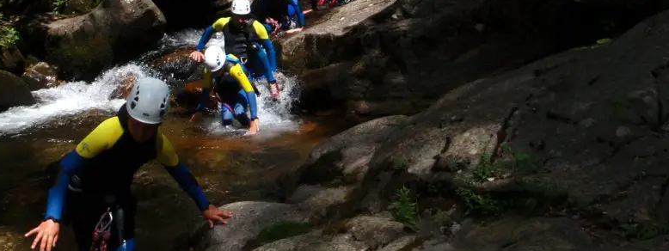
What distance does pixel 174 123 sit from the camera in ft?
31.0

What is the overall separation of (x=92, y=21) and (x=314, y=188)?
8.77 m

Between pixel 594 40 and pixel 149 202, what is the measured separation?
563 centimetres

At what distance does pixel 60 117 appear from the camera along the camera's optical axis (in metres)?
10.4

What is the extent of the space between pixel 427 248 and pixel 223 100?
571 cm

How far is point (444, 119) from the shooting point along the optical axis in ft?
16.7

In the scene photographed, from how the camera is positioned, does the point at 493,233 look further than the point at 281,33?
No

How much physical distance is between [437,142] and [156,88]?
2.11m

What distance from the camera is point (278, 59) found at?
1095 centimetres

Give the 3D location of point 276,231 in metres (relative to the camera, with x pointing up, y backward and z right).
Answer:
(-0.75, -4.45, -0.41)

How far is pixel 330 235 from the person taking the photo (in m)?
3.95

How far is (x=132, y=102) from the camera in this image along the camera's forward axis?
11.6ft

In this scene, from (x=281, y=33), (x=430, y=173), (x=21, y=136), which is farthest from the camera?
(x=281, y=33)

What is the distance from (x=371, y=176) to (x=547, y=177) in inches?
57.9

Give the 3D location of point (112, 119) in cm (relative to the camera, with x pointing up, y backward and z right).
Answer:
(3, -369, -130)

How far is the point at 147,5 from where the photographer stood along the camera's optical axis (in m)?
12.6

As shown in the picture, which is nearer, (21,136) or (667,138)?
(667,138)

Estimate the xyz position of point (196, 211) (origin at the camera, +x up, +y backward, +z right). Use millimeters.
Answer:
(-856, -6300, -1381)

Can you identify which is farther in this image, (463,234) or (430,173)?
(430,173)

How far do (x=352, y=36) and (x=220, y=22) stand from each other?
2.13 m

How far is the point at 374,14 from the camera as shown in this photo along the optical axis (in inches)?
403

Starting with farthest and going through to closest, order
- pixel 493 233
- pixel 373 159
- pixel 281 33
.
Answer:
pixel 281 33
pixel 373 159
pixel 493 233

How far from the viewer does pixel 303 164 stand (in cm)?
617
